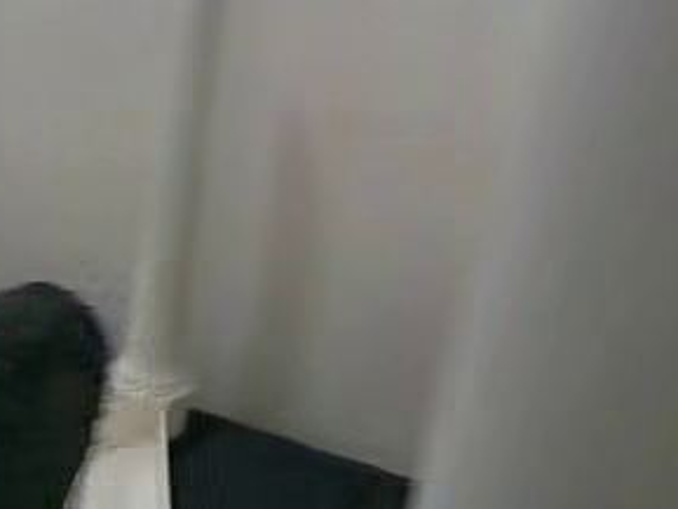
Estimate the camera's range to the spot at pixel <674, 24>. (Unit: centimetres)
6.1 cm.
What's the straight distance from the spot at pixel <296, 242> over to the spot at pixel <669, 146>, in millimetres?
500 mm.
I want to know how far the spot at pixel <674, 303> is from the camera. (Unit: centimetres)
6.4 cm.
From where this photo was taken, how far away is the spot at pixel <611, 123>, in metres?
0.065 m.
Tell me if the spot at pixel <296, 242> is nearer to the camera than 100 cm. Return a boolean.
True
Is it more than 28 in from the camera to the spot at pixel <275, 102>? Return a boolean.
False
